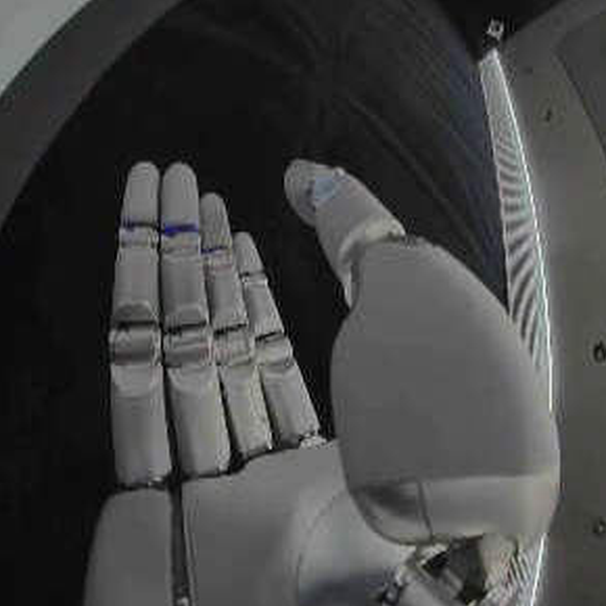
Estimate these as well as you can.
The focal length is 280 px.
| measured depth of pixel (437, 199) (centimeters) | 116 |
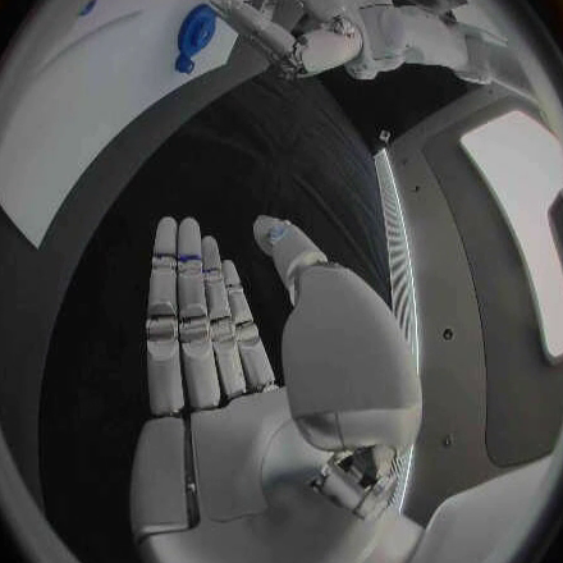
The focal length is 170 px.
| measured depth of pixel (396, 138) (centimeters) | 225 |
